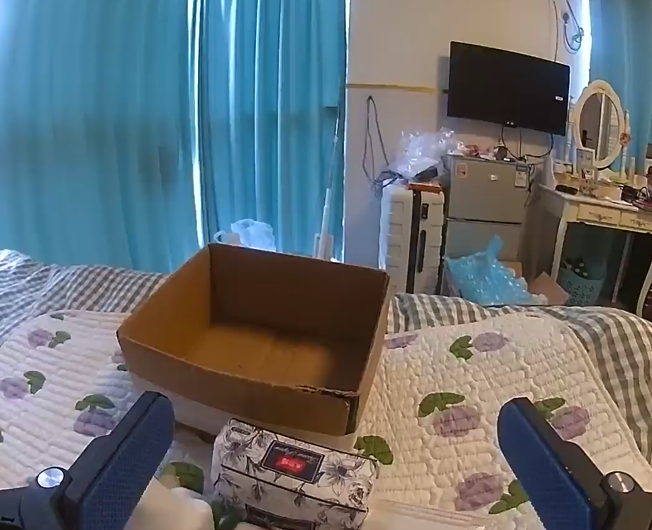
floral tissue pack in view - yes
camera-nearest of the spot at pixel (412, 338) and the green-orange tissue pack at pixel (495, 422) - green-orange tissue pack not visible
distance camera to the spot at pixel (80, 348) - 0.44 metres
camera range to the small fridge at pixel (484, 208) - 1.76 metres
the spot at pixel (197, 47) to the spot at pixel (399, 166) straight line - 1.40 metres
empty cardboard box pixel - (264, 340)
